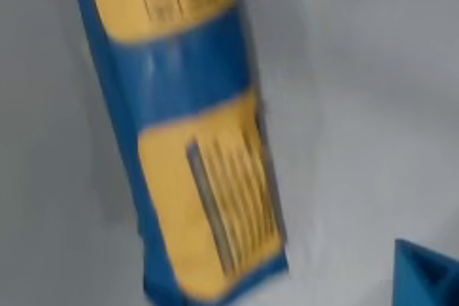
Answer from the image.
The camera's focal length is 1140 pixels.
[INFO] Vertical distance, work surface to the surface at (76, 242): 0 millimetres
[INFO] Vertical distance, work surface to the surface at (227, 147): 28 millimetres
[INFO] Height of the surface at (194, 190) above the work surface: 29 millimetres
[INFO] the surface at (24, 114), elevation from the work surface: 0 millimetres
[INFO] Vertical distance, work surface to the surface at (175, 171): 29 millimetres
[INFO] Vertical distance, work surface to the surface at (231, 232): 27 millimetres
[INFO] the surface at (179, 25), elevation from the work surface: 30 millimetres
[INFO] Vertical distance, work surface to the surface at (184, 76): 29 millimetres
